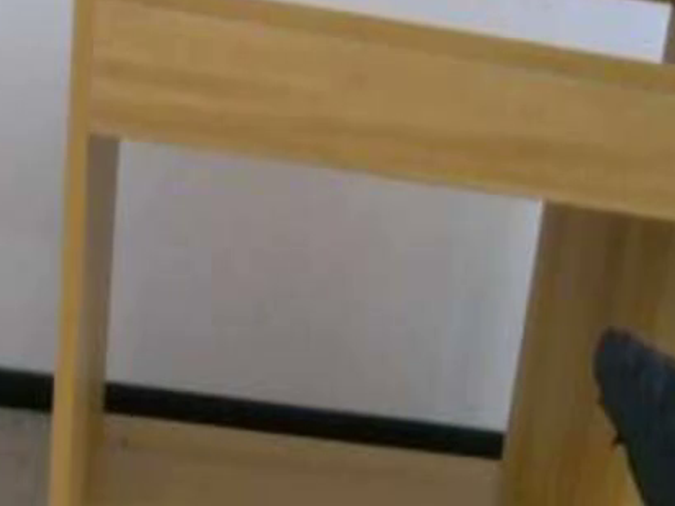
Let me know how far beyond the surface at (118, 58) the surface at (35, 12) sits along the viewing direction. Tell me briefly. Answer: Looks like 54.3 cm.
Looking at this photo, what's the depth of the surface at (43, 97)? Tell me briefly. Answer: About 108.0 cm from the camera.
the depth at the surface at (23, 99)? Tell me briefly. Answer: 107.5 cm from the camera.
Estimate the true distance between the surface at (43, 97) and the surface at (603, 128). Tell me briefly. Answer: About 77.5 cm, straight-line.
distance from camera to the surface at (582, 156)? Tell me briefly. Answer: That's 58.2 cm.
